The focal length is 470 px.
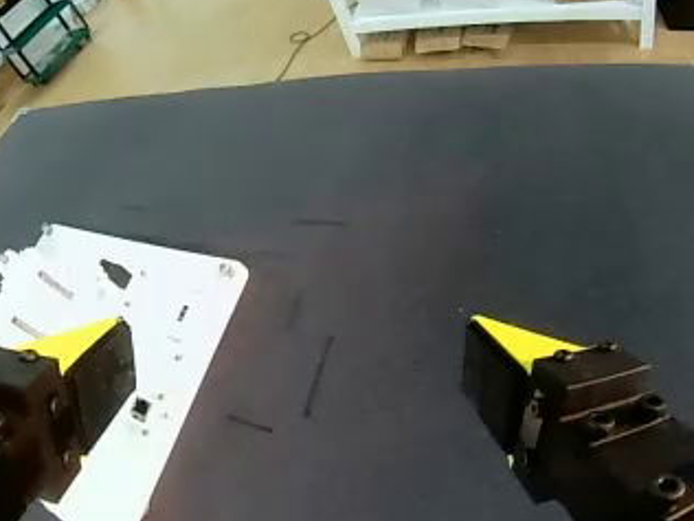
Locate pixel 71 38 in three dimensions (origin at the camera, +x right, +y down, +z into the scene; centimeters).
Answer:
(-195.3, -148.3, 258.0)

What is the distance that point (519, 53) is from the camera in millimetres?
1343

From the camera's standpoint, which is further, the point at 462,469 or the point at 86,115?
the point at 86,115

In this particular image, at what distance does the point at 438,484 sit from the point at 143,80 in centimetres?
233.9

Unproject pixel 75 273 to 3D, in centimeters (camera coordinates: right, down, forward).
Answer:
(-27.3, 2.5, 41.8)

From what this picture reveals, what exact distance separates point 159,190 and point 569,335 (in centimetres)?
39.9

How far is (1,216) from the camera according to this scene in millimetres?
548

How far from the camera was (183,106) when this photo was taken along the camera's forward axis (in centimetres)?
52.6

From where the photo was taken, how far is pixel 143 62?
2157 mm

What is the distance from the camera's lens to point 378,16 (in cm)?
146.9

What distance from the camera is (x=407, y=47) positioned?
1.548 meters

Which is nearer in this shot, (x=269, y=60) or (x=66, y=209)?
(x=66, y=209)

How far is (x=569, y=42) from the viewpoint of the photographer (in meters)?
1.293

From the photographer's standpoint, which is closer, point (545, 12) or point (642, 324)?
point (642, 324)

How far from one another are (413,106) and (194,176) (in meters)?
0.226

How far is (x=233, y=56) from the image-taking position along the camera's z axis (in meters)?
1.877

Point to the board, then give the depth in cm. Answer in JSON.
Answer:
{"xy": [178, 297], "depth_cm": 36.4}

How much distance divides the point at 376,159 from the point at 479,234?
4.55 inches
